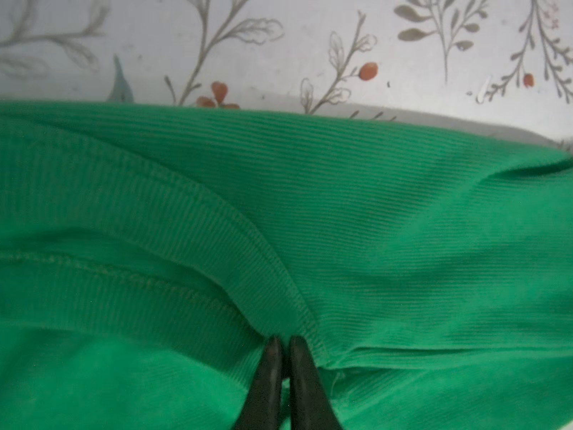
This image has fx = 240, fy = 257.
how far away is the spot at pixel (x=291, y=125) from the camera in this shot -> 8.7cm
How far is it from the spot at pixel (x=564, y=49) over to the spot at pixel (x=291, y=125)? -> 12.2cm
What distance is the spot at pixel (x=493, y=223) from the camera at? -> 10.7cm
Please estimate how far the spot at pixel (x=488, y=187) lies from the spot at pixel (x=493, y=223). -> 1.6cm
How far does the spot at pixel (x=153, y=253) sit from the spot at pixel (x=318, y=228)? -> 6.1cm
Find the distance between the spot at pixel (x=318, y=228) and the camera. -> 9.6cm
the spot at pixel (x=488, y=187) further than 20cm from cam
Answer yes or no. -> No
